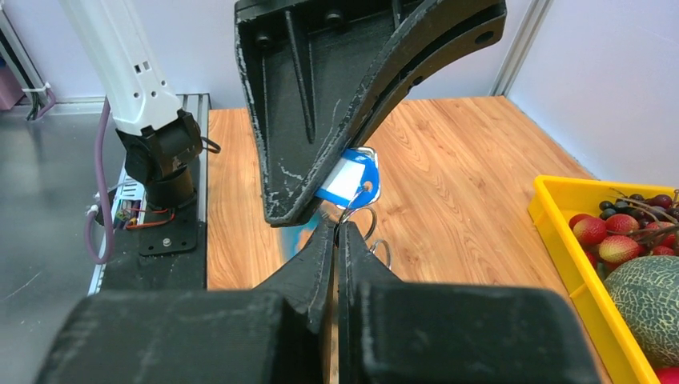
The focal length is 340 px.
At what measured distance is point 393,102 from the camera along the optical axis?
0.140 meters

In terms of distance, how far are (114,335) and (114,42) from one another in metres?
0.387

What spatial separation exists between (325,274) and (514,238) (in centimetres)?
52.3

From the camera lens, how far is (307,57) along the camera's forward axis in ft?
0.441

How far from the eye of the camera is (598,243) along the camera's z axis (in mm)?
461

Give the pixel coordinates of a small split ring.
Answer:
[355,215]

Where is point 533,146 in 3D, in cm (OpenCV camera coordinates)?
(41.5, -9.2, 71.6)

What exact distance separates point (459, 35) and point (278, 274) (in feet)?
0.355

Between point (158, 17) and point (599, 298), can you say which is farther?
point (158, 17)

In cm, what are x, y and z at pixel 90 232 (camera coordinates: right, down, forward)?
(-32.7, 5.6, 45.2)

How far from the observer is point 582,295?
0.432 meters

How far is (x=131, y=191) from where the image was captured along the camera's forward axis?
0.516 metres

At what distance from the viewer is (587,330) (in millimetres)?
425

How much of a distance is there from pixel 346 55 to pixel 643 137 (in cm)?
70.7

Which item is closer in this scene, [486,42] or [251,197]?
[486,42]

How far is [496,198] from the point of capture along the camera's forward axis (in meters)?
0.590

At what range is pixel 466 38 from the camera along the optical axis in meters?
0.132

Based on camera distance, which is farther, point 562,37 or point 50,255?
point 562,37
